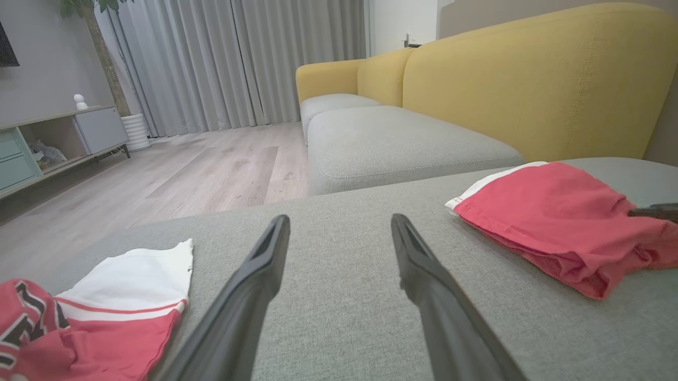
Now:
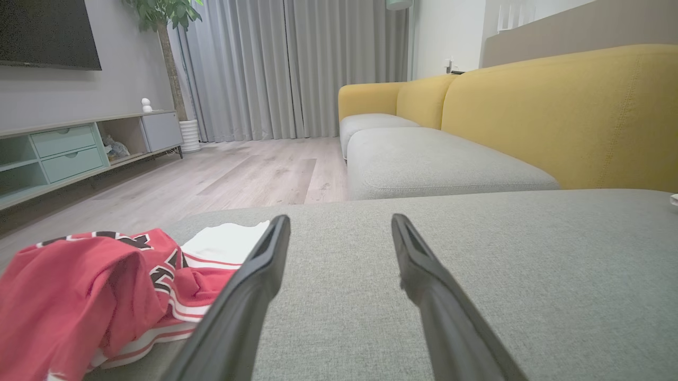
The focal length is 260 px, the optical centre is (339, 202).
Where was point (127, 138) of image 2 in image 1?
[61, 141]
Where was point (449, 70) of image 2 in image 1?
[406, 43]
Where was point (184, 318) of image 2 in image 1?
out of view
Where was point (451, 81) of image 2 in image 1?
[409, 55]
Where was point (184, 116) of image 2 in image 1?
[127, 111]
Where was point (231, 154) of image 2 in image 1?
[184, 148]
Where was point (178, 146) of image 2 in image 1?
[123, 144]
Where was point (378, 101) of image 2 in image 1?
[338, 80]
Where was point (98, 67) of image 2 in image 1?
[15, 63]
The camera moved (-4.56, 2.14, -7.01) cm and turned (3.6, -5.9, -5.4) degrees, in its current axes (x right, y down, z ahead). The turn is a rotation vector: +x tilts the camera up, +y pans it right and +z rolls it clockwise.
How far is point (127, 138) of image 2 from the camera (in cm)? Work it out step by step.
Same point in image 1: (61, 141)
Lens distortion: too large to triangulate
Depth ≈ 218.6 cm
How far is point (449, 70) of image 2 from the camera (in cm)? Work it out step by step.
Same point in image 1: (406, 43)
Lens distortion: small
With the camera's turn undone = (406, 43) rotated by (-3.6, 5.9, 5.4) degrees = (447, 68)
Shift in x = 447 - 449 = -2 px, too small to triangulate
Depth ≈ 217.1 cm
